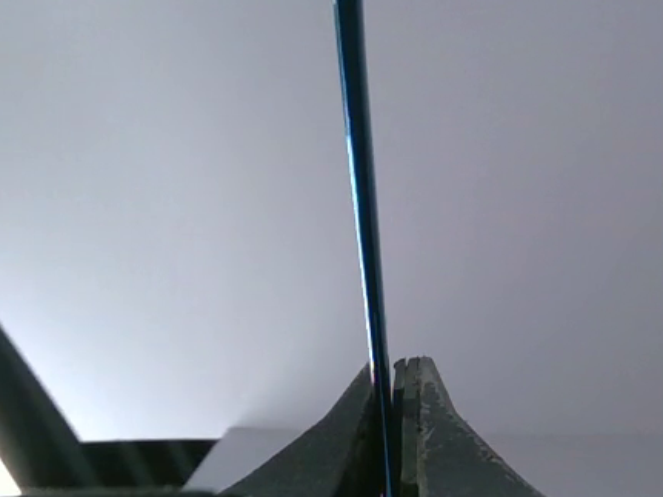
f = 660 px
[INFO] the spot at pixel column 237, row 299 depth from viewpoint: 593 mm
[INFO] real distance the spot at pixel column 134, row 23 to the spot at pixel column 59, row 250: 228 mm
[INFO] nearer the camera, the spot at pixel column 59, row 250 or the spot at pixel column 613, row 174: the spot at pixel column 613, row 174
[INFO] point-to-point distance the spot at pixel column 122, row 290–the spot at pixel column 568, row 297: 393 mm
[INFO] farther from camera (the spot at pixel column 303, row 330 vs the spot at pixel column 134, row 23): the spot at pixel column 303, row 330
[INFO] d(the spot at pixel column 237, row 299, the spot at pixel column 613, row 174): 330 mm
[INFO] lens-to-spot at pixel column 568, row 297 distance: 537 mm
